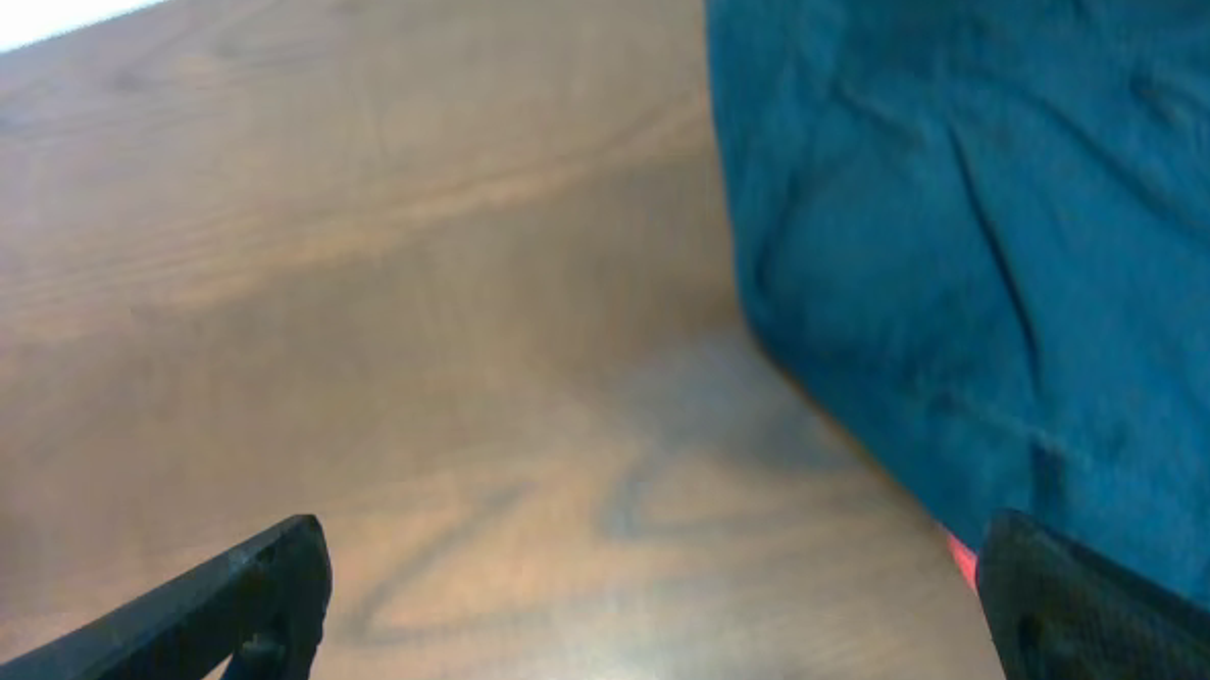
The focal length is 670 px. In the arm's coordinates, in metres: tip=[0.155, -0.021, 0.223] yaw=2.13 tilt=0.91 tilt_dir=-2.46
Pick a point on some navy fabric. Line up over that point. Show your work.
Navy fabric: at (1013, 139)
Where the gripper would land: (729, 631)
Offset right in the image ≈ 0.159 m
Offset up in the image ≈ 0.227 m
Image right, in the arm's axes = (cos(yaw), sin(yaw)) = (cos(2.13), sin(2.13)) = (-0.531, 0.848)
Image up, in the arm's axes = (-sin(yaw), cos(yaw)) = (-0.848, -0.531)
Move = offset right × image right + offset up × image up = 0.159 × (-0.531, 0.848) + 0.227 × (-0.848, -0.531) = (-0.277, 0.014) m
New position = tip + move = (0.155, -0.021) + (-0.277, 0.014) = (-0.122, -0.007) m
Length of the move = √((-0.277)² + 0.014²) = 0.277 m
Lined up already (within 0.02 m)? 0.277 ≥ 0.02, so no
